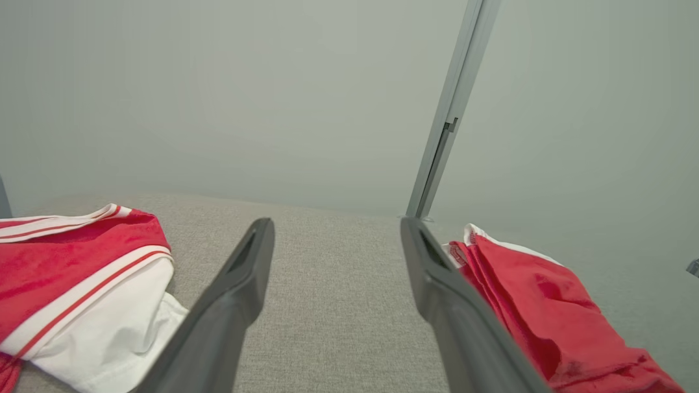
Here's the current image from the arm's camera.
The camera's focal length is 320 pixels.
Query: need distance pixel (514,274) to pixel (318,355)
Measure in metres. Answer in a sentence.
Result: In the real scene, pixel (514,274) and pixel (318,355) are separated by 0.180 m, point to point.
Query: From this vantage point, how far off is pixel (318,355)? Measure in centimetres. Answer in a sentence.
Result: Seen from the camera, pixel (318,355) lies at a depth of 23.2 cm.
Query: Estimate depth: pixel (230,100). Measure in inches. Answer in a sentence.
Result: The camera is separated from pixel (230,100) by 25.3 in.
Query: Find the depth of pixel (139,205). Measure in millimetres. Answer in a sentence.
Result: Pixel (139,205) appears at a camera distance of 402 mm.
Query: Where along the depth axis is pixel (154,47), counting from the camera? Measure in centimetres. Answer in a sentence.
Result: Looking through the camera, pixel (154,47) is about 58.4 cm away.
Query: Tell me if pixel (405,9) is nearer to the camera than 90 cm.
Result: yes
